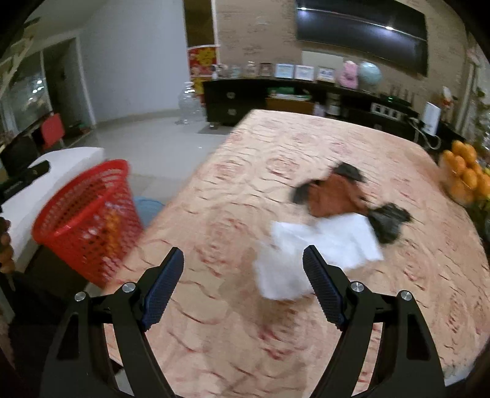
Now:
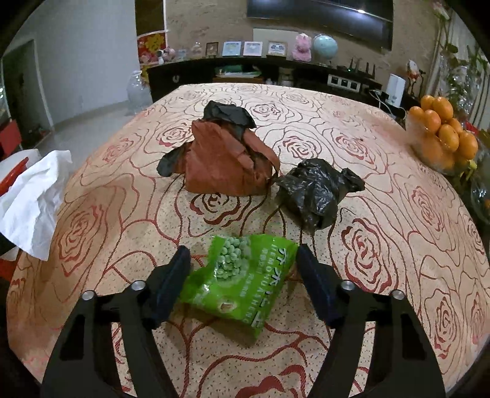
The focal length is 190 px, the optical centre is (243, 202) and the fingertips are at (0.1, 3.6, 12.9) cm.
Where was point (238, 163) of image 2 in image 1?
[354, 204]
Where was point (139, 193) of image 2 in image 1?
[276, 214]
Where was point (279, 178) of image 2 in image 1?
[372, 213]
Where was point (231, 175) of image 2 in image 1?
[348, 210]
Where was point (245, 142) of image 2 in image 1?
[357, 190]
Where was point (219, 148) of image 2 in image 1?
[342, 192]
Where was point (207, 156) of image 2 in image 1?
[334, 196]
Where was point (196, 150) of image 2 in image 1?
[326, 191]
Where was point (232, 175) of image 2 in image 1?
[348, 210]
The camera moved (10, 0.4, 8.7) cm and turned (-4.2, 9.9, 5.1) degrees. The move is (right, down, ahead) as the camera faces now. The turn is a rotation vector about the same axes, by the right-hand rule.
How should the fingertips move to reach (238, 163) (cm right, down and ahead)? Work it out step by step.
Same point in image 1: (354, 204)
Lens distortion: too large to triangulate
Depth by eye ≈ 13.5 cm
Right of the camera = (x - centre x) * depth / focal length = (238 - 243) * 13.5 / 190 = -0.4 cm
Down from the camera = (y - centre y) * depth / focal length = (163 - 202) * 13.5 / 190 = -2.8 cm
From the fingertips = (right, down, depth) - fingertips = (-0.4, -2.8, 13.5) - (0.1, 3.6, 12.9) = (-0.5, -6.4, 0.6) cm
Would closing now pinch that exact spot? no
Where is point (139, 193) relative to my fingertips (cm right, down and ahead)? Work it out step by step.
Same point in image 1: (276, 214)
Lens distortion: too large to triangulate
Depth by eye ≈ 16.8 cm
Right of the camera ≈ -10.3 cm
Down from the camera ≈ -0.9 cm
From the fingertips = (right, down, depth) - fingertips = (-10.3, -0.9, 16.8) - (0.1, 3.6, 12.9) = (-10.4, -4.5, 3.9) cm
Would closing now pinch that exact spot? no
